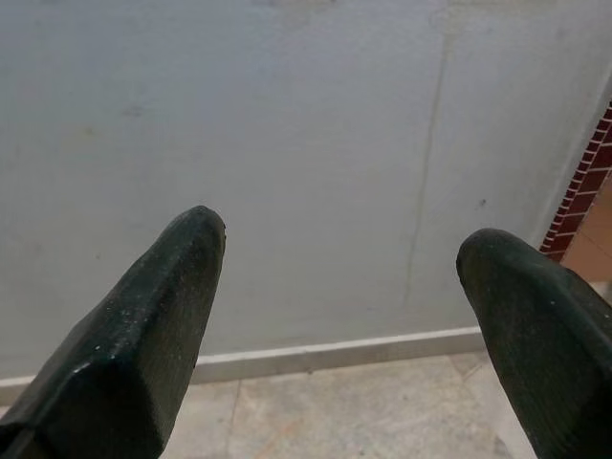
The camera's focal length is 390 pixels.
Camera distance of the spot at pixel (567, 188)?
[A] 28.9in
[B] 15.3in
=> [A]
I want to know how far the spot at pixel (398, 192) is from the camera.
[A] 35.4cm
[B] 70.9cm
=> [B]
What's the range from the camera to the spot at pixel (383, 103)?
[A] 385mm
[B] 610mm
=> [B]
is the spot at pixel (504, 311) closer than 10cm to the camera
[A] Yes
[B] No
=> [A]
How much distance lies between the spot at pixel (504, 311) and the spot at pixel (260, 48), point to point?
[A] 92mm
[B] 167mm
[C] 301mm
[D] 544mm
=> [D]
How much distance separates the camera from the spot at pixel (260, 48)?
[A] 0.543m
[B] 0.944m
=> [A]
